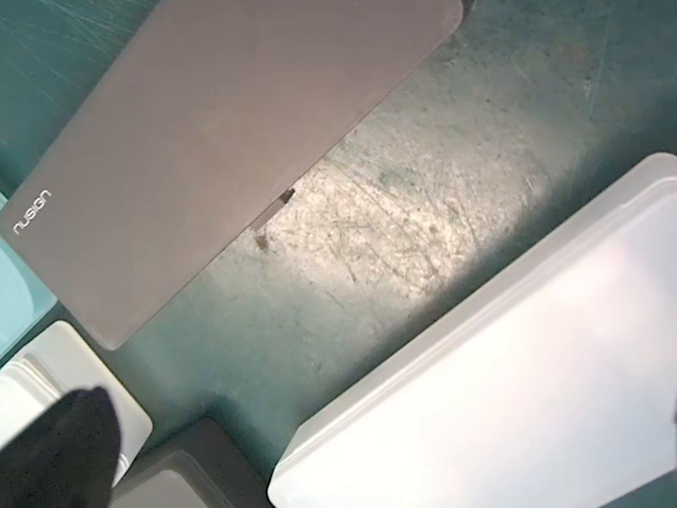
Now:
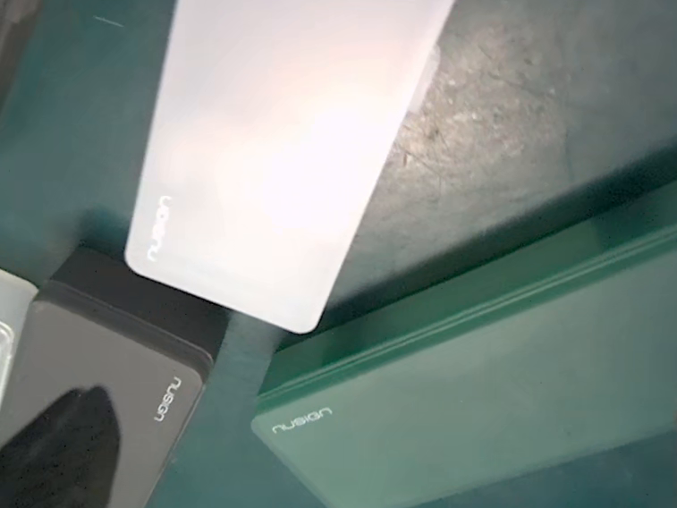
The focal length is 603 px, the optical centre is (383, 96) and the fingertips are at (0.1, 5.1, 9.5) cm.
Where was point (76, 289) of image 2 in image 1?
[197, 463]
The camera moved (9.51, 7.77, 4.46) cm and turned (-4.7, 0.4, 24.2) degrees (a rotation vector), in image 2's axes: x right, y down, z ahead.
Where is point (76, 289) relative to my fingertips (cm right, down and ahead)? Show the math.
In image 1: (197, 463)
Lens distortion: small
Without the rotation = (197, 463) rotated by (4.7, -0.4, -24.2) degrees = (351, 442)
Parallax in x = 351 - 76 = 275 px
Pixels from centre = 351 - 383 = -32 px
Depth = (focal length * move right - pixels from centre * move ahead) / parallax = (603 * 9.51 - (-32) * 4.46) / 275 = (5734.53 - (-142.72)) / 275 = 5877.25 / 275 = 21.4 cm
Right of the camera ~ -11.0 cm
Down from the camera ~ 6.4 cm
Offset = (right, down, depth) - fingertips = (-11.0, 6.4, 21.4) - (0.1, 5.1, 9.5) = (-11.1, 1.3, 11.9) cm
If I closed now, would that point be between the fingertips? no
